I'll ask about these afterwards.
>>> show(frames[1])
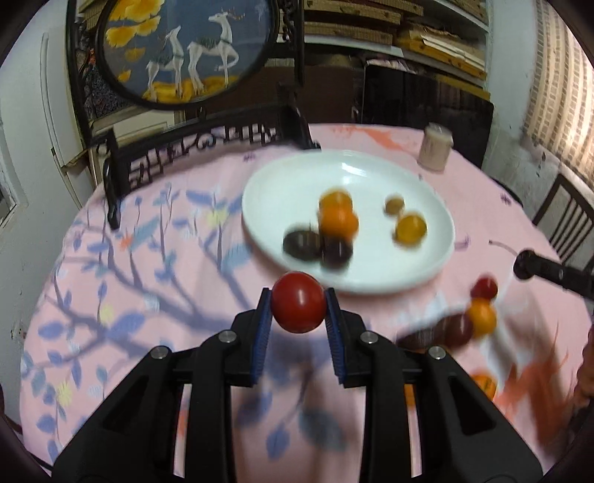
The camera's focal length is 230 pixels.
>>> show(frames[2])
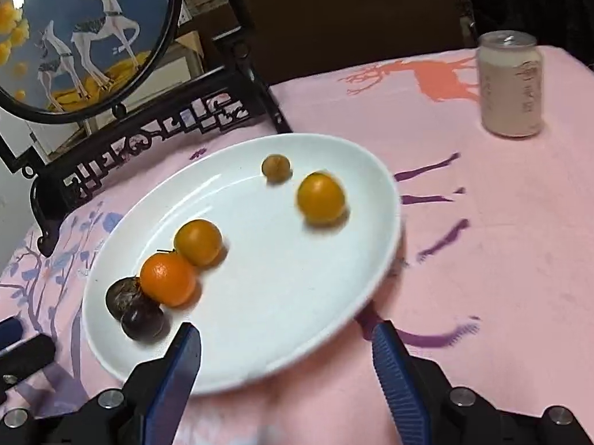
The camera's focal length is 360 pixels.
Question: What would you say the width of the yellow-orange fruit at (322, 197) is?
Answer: 0.036 m

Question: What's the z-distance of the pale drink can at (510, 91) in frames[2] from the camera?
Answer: 0.240 m

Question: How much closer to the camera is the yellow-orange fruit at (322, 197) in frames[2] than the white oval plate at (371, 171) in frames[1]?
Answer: 0.091 m

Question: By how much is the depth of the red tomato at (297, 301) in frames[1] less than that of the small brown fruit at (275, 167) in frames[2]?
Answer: 0.207 m

